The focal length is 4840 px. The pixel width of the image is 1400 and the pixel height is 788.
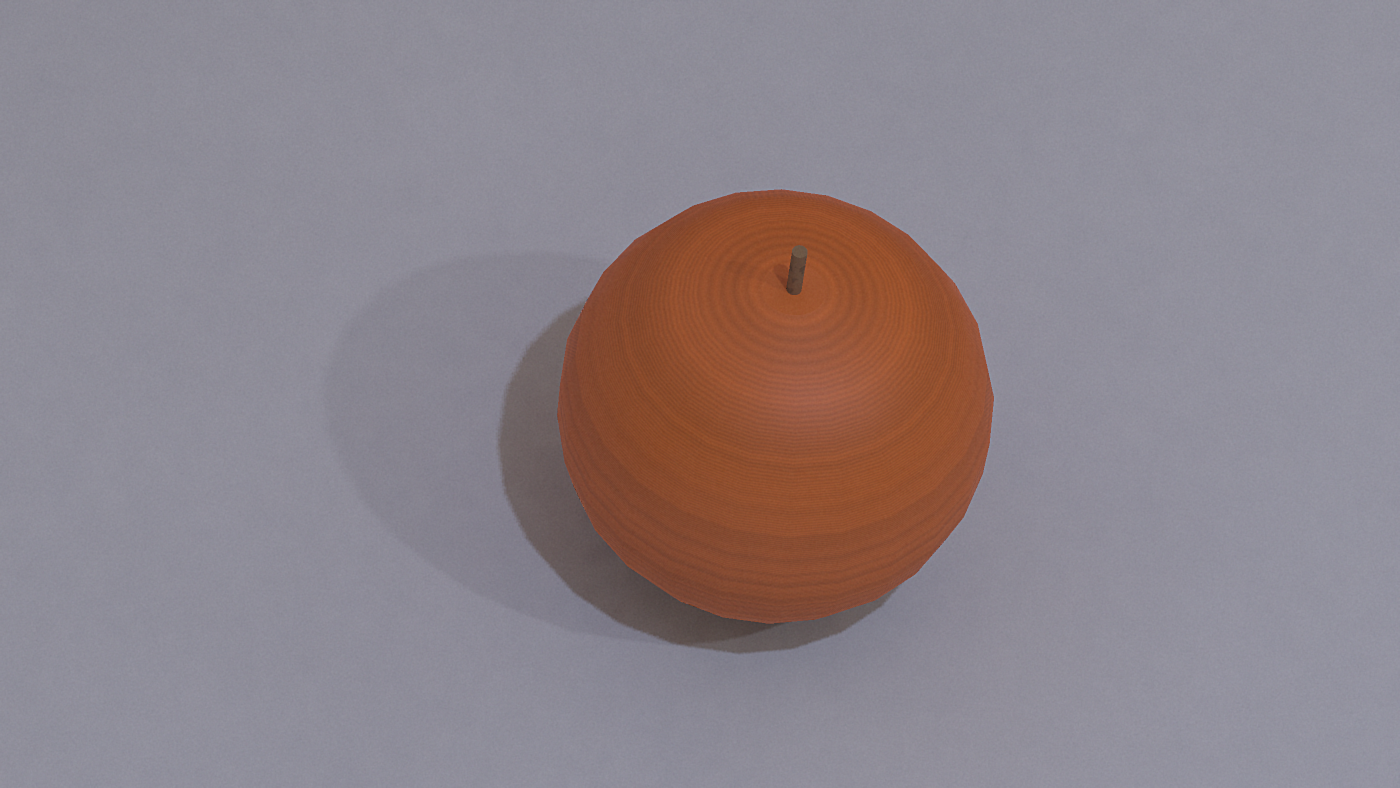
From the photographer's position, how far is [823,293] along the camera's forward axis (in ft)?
2.562

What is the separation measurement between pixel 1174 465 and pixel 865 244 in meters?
0.089

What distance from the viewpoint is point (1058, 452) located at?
0.848 m

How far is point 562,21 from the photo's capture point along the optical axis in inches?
35.23

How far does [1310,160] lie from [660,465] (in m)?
0.171

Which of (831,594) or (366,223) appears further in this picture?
(366,223)

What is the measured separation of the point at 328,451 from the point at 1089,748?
0.461 ft

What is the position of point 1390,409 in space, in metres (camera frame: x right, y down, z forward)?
(0.122, 0.003, 0.859)

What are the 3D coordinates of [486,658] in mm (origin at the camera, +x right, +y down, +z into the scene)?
(-36, 45, 815)

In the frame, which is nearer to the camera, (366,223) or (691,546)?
(691,546)

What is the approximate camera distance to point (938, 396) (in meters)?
0.784

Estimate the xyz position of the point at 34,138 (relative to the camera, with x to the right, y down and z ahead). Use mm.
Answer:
(-120, -46, 870)

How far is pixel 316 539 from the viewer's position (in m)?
0.826

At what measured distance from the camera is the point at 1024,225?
876 millimetres

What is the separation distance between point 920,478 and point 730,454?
1.27 inches

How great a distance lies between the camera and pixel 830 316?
30.67 inches

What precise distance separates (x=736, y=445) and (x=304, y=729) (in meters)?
0.091

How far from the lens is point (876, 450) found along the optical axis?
0.777 metres

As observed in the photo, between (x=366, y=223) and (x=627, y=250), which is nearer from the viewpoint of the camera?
(x=627, y=250)

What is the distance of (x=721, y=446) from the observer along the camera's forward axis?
2.541ft

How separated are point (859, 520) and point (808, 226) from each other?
50 mm
